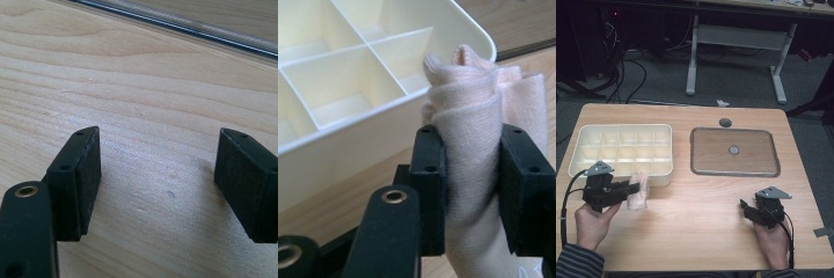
For this image, determine the depth of the rolled pale peach cloth seen at <488, 110>. In mm, please. From the viewpoint of this photo, the rolled pale peach cloth seen at <488, 110> is 86 mm away.
Camera distance of the surface at <498, 161> (mm)? The surface at <498, 161> appears at a camera distance of 92 mm.
I need to know: is the surface at <447, 203> over 47 mm from the camera? Yes.
